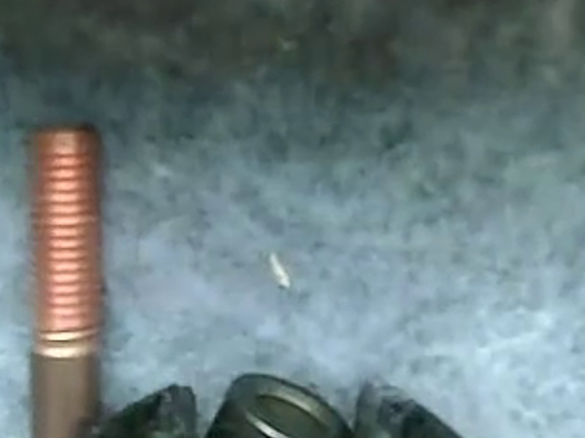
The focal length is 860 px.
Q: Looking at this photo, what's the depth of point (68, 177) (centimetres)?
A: 11 cm
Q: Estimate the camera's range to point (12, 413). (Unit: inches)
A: 5 in
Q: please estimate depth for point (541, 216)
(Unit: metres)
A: 0.11 m
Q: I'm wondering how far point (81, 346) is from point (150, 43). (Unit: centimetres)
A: 4 cm
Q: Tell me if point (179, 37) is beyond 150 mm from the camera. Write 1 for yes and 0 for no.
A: 0
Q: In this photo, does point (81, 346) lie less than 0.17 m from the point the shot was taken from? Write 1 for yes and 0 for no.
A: 1
